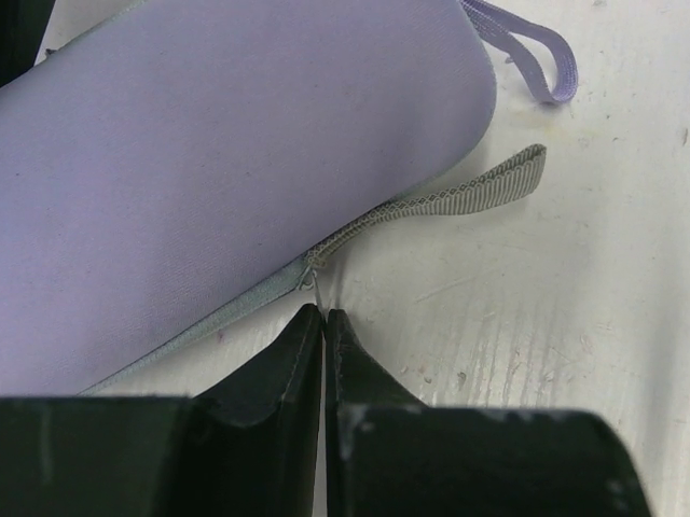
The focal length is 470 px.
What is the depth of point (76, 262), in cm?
11.7
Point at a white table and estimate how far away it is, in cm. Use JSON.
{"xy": [642, 269], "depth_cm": 15.3}
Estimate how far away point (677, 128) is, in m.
0.16
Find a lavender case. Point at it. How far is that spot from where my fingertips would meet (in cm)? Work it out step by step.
Where the fingertips would meet: pixel (325, 317), depth ≈ 14.9 cm
Lavender case: pixel (210, 162), depth ≈ 11.1 cm
Forward = object depth − fingertip depth = 11.1 − 14.9 = -3.8 cm
Right of the fingertips ≈ -2.6 cm
Down from the fingertips ≈ -4.1 cm
Distance = √(forward² + right² + down²) = √((-3.8)² + (-2.6)² + (-4.1)²) = 6.2 cm
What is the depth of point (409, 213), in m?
0.16
